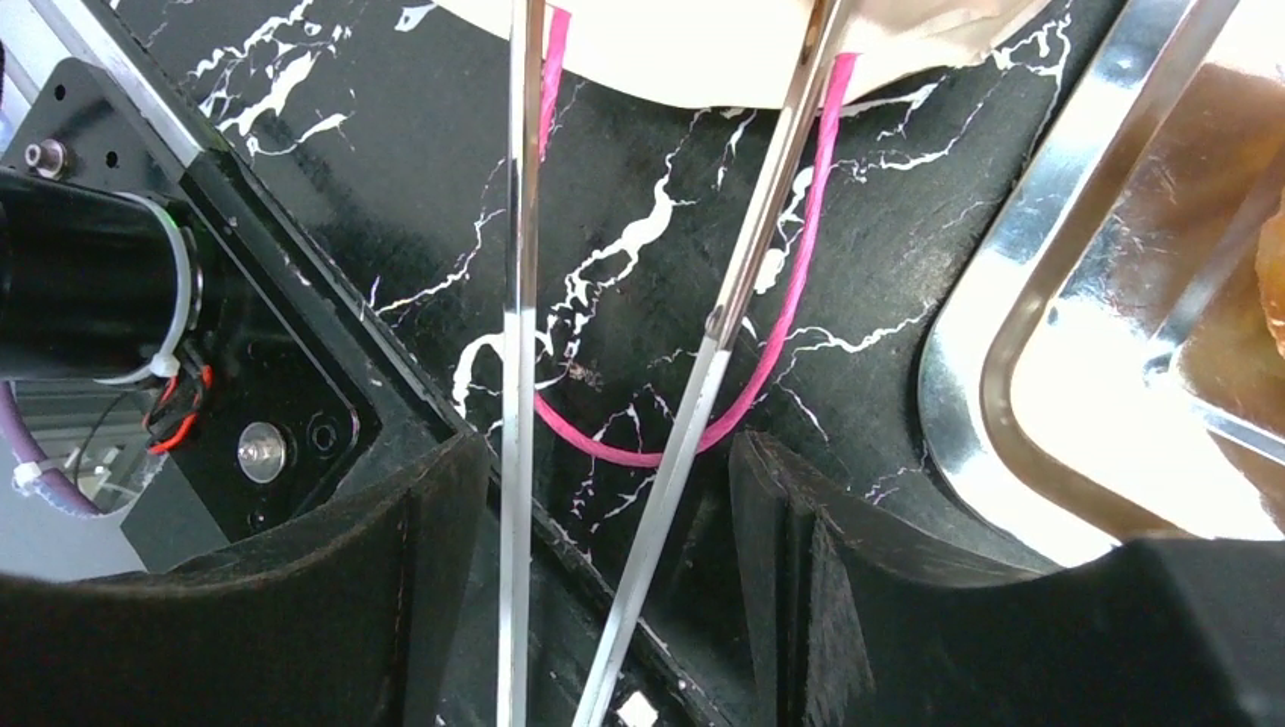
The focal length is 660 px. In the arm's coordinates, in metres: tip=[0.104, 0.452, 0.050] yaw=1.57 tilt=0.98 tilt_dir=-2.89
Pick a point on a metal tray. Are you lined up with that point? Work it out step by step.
Metal tray: at (1103, 377)
Where the gripper would land, going straight down: (650, 439)
Gap right in the picture ≈ 0.106 m
Gap up in the picture ≈ 0.015 m
Picture right, in the arm's axes = (cos(yaw), sin(yaw)) = (cos(1.57), sin(1.57)) = (0.001, 1.000)
Picture up, in the arm's axes = (-sin(yaw), cos(yaw)) = (-1.000, 0.001)
Move = gap right × picture right + gap up × picture up = 0.106 × (0.001, 1.000) + 0.015 × (-1.000, 0.001) = (-0.015, 0.106) m
Goal = tip + move = (0.104, 0.452) + (-0.015, 0.106) = (0.089, 0.558) m
Length of the move = √((-0.015)² + 0.106²) = 0.107 m
Lined up (within 0.02 m)? 0.107 ≥ 0.02, so no
